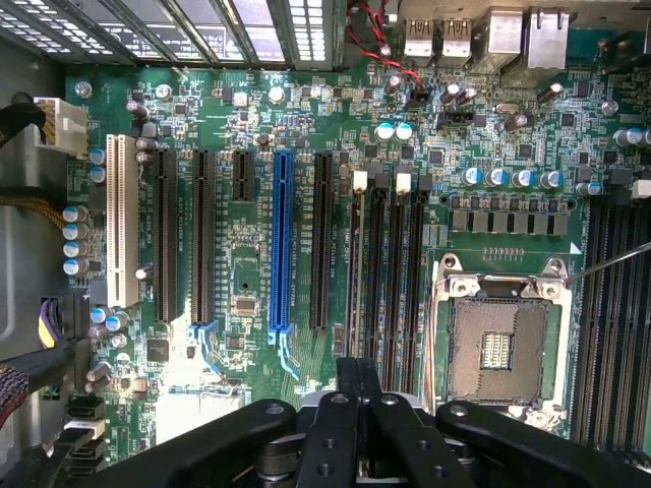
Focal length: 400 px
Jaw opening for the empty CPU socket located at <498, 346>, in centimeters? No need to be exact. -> about 5 cm
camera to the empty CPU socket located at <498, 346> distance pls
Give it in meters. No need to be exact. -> about 0.21 m
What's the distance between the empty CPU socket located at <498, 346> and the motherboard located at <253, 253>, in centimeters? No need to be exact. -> about 14 cm
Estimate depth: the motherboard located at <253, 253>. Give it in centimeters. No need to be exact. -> about 21 cm
